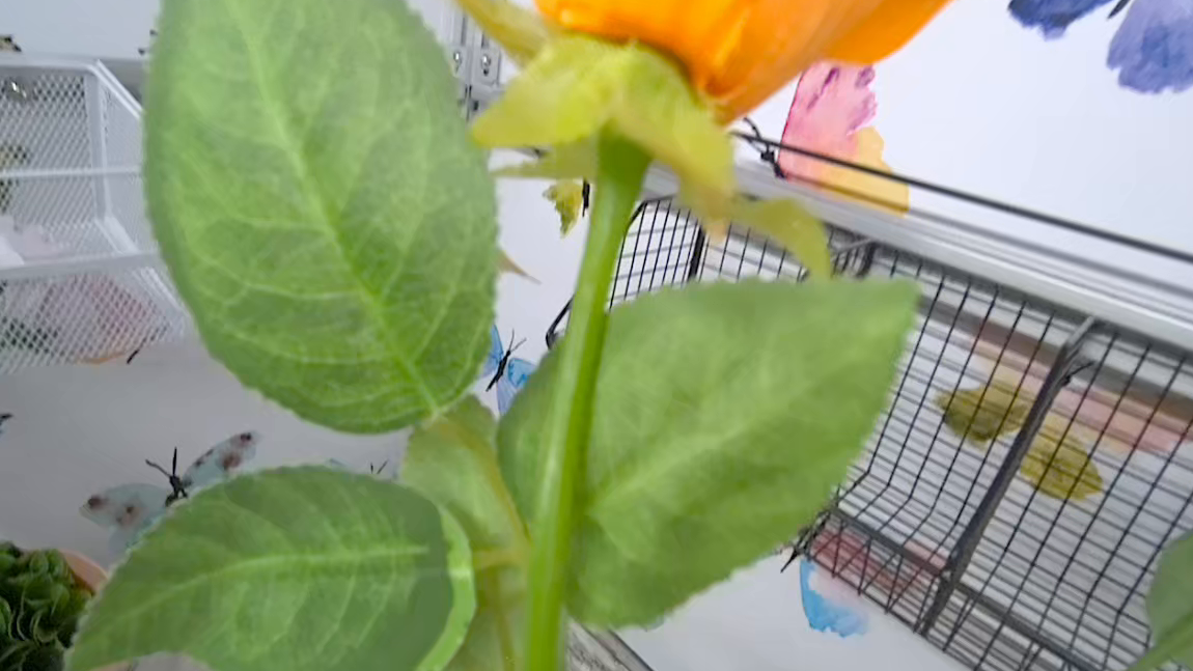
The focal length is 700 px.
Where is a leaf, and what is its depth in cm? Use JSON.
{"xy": [318, 186], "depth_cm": 7.4}
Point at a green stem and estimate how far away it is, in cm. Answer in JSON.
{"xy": [588, 351], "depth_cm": 8.1}
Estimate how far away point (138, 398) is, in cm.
57.9
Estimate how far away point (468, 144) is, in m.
0.075
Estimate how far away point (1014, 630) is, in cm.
42.0
